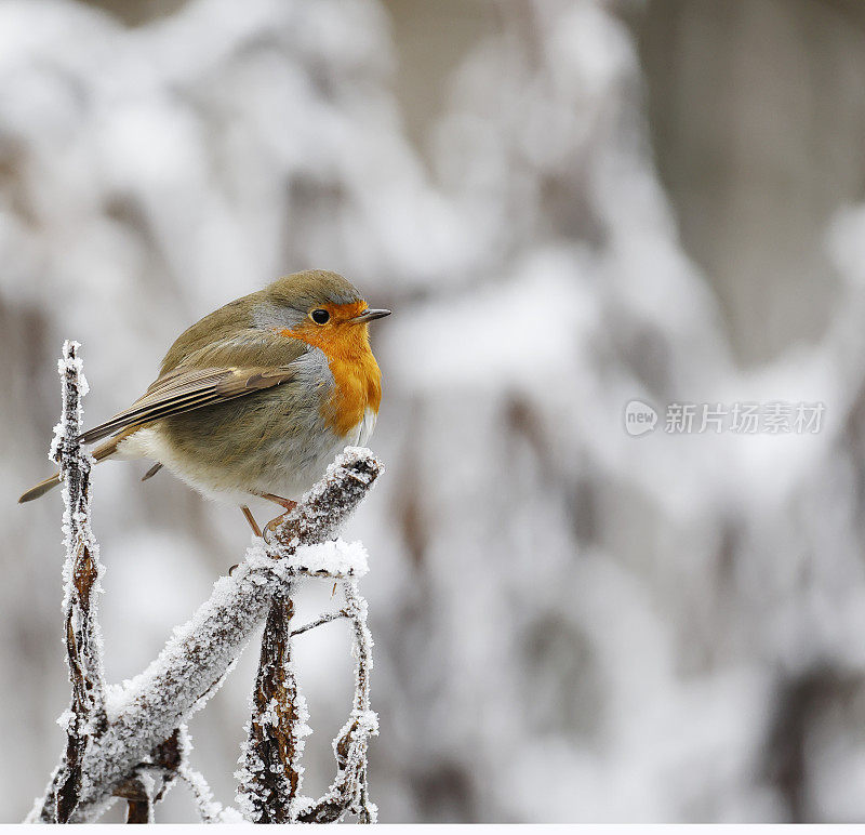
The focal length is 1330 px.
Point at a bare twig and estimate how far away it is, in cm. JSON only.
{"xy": [213, 638], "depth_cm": 39.8}
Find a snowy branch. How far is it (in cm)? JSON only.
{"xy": [76, 594], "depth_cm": 38.1}
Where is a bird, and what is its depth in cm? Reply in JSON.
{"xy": [255, 396], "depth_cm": 46.4}
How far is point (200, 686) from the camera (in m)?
0.40
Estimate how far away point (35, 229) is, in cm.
59.1
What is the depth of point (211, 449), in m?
0.46
